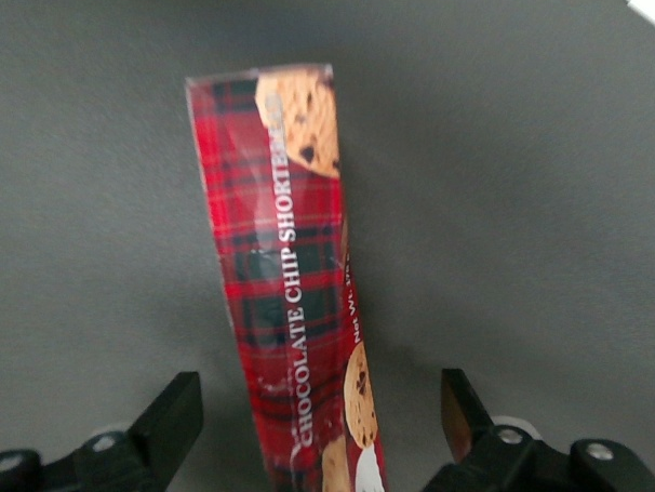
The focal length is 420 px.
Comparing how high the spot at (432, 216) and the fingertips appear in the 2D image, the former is higher.
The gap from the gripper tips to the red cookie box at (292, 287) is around 2.3 inches.
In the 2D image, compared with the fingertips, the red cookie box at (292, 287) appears higher.
